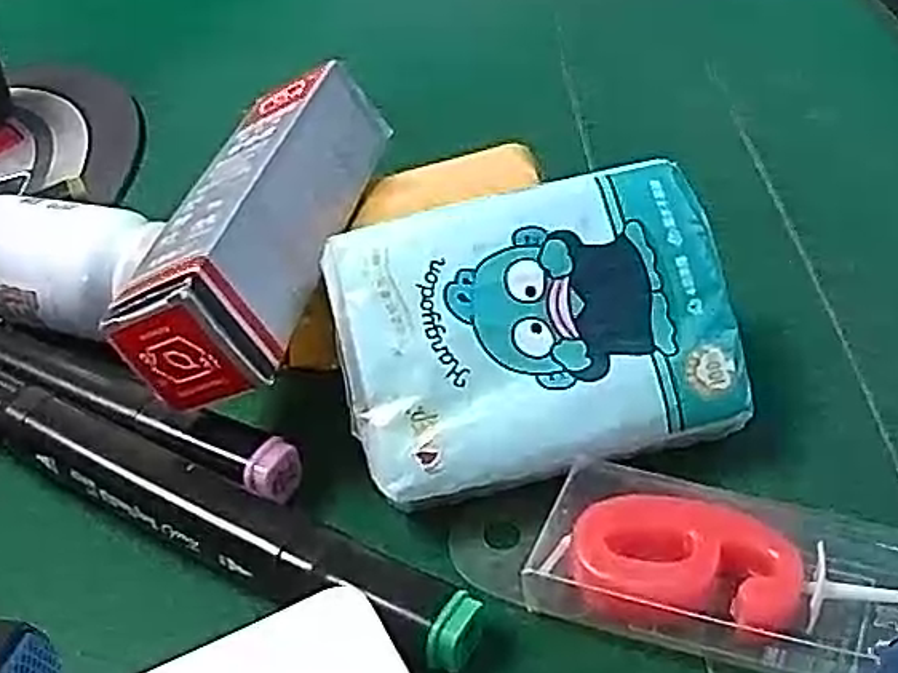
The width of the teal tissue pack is 0.077 m.
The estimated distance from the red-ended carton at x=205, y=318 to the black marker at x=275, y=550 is 0.046 m.
